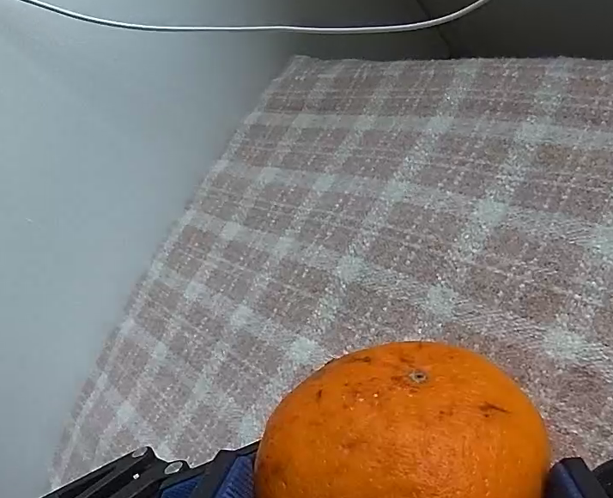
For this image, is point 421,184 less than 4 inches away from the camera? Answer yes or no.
No.
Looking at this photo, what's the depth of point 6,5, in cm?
25 centimeters.
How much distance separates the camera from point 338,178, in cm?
26 centimeters.
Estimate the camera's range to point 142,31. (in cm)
31 centimeters.
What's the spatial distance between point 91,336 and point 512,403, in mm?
292 millimeters.
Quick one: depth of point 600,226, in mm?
152 millimeters.
